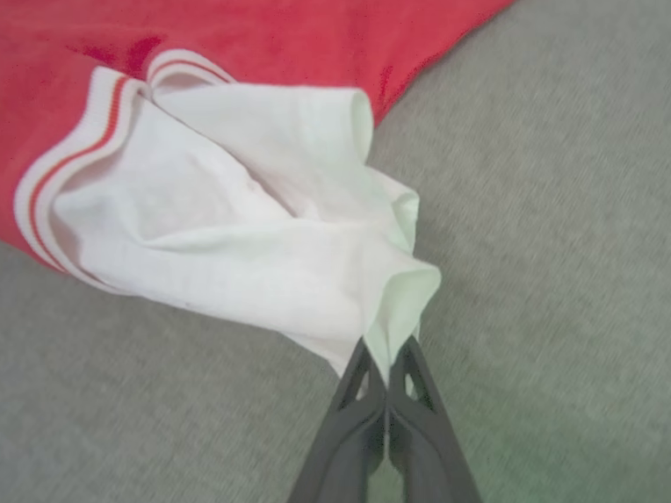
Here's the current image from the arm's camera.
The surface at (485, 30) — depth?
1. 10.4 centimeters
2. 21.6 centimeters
2

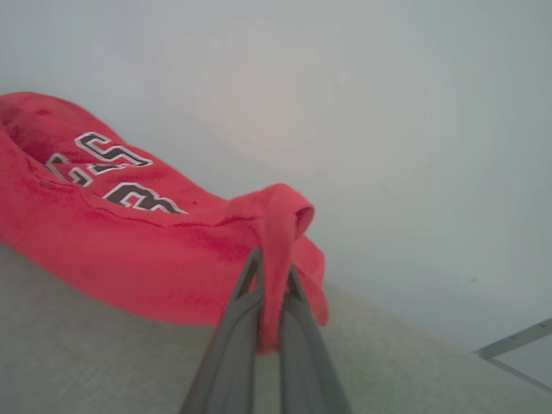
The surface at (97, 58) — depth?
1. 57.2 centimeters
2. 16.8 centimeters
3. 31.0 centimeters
3

